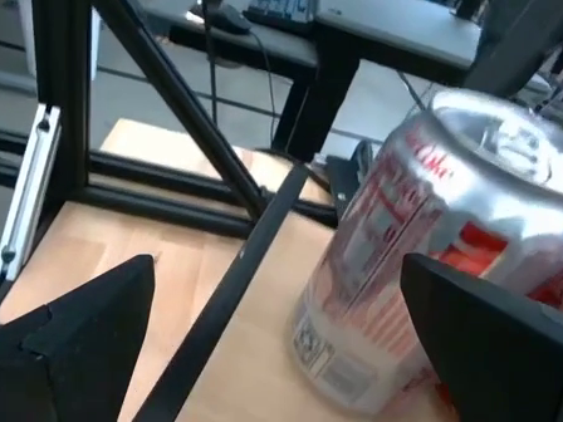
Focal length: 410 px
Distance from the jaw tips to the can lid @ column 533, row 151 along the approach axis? 1.7 cm forward.
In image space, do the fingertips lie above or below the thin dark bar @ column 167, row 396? In the photo, the fingertips are above the thin dark bar @ column 167, row 396.
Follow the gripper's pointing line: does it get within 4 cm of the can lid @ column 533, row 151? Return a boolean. False
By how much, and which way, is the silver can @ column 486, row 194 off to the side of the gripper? Close to 5.5 cm right.
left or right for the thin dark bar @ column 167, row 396 Going by the photo, left.
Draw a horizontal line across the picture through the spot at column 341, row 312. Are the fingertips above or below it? The fingertips appear above the spot at column 341, row 312 in the picture.
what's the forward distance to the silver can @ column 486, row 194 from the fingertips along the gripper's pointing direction About 0.7 cm.
